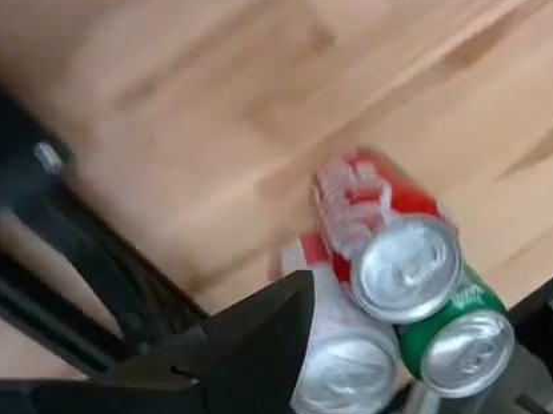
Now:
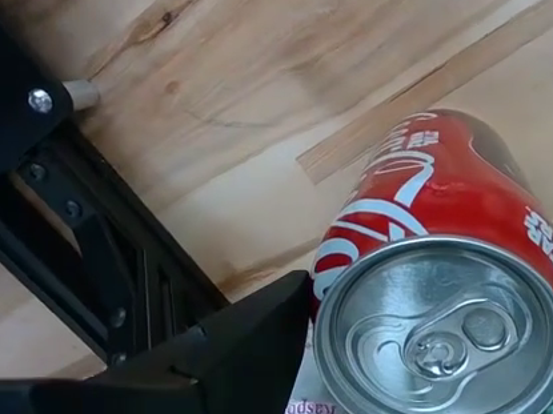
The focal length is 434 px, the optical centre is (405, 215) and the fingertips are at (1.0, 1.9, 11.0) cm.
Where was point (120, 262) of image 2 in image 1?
[125, 280]
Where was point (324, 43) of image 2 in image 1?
[276, 107]
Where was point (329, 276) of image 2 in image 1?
[352, 246]
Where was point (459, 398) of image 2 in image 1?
[420, 291]
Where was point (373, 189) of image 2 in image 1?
[359, 199]
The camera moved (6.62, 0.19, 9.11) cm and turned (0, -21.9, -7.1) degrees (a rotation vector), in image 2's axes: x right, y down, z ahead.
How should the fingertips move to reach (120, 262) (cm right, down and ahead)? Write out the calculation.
In image 1: (125, 280)
Lens distortion: small
Corrected for the turn = (125, 280) rotated by (0, 21.9, 7.1) degrees = (316, 250)
Disparity in x = 316 - 120 = 196 px
Pixels from centre = 316 - 405 = -89 px
Depth = (focal length * move right - pixels from centre * move ahead) / disparity = (434 * 6.62 - (-89) * 9.11) / 196 = (2873.08 - (-810.79)) / 196 = 3683.87 / 196 = 18.8 cm
Right of the camera: about -12.5 cm
Down from the camera: about 2.1 cm
From the fingertips = (right, down, depth) - fingertips = (-12.5, 2.1, 18.8) - (1.0, 1.9, 11.0) = (-13.5, 0.2, 7.8) cm
Would closing now pinch that exact spot? no
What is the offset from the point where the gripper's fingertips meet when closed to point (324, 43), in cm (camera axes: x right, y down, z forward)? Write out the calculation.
In image 1: (276, 107)
Lens distortion: small
Corrected for the turn = (276, 107) rotated by (0, 21.9, 7.1) degrees = (459, 106)
Disparity in x = 459 - 324 = 135 px
Pixels from centre = 459 - 405 = 54 px
Depth = (focal length * move right - pixels from centre * move ahead) / disparity = (434 * 6.62 - 54 * 9.11) / 135 = (2873.08 - 491.94) / 135 = 2381.14 / 135 = 17.6 cm
Right of the camera = (x - centre x) * depth / focal length = (324 - 405) * 17.6 / 434 = -3.3 cm
Down from the camera = (y - centre y) * depth / focal length = (43 - 215) * 17.6 / 434 = -7.0 cm
From the fingertips = (right, down, depth) - fingertips = (-3.3, -7.0, 17.6) - (1.0, 1.9, 11.0) = (-4.3, -8.9, 6.6) cm
Would closing now pinch that exact spot? no
